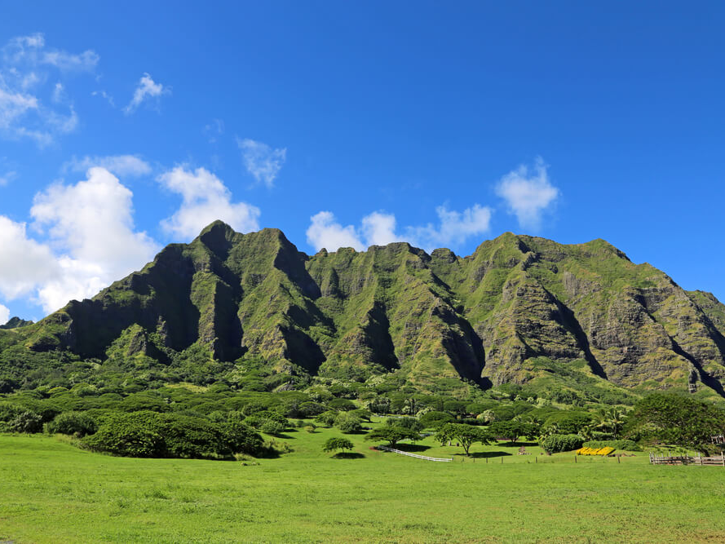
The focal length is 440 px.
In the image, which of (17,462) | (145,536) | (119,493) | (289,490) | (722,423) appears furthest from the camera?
(722,423)

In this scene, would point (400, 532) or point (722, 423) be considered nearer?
point (400, 532)

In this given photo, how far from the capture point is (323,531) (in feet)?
88.0

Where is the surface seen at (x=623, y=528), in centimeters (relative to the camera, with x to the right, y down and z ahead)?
(1556, 1536, 2664)

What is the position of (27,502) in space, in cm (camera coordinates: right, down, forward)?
(-2308, 1591, 3034)

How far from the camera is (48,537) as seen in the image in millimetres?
22890

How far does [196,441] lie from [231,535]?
187 feet

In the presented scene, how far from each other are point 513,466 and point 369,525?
50282 mm

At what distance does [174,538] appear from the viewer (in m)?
23.9

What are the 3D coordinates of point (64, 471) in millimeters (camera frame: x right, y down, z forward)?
(-31125, 20863, 45988)

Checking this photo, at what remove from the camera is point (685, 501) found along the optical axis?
33982mm

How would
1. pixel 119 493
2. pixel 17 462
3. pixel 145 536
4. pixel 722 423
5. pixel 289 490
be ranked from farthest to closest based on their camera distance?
pixel 722 423
pixel 17 462
pixel 289 490
pixel 119 493
pixel 145 536

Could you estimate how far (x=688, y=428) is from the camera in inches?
2884

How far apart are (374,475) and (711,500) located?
39.4m

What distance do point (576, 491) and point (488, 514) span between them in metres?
14.7

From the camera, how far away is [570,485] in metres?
46.1

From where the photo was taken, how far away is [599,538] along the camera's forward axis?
24680 millimetres

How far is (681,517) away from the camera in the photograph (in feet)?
95.1

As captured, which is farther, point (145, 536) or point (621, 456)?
point (621, 456)

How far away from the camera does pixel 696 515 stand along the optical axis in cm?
2905

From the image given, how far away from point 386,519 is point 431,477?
31969 mm

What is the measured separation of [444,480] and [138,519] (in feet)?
124
